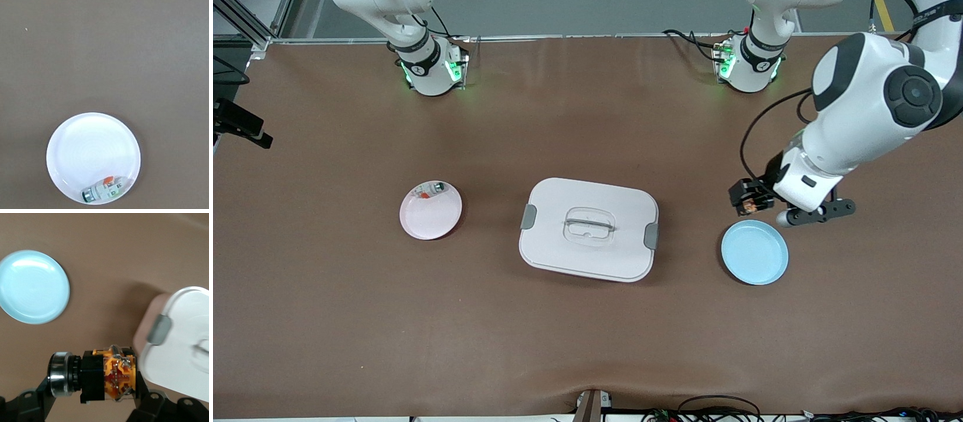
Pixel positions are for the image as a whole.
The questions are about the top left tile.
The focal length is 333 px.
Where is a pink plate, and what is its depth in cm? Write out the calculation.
Location: (93, 159)
Endpoints: (60, 125), (127, 192)
Size in the image = √((127 − 60)² + (192 − 125)²) = 95 px
Real size ≈ 18.5 cm
Depth = focal length × real size / size in the image = 333 × 18.5 / 95 = 64.8 cm
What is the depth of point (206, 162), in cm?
66.4
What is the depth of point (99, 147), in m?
0.655
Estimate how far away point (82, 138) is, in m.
0.654
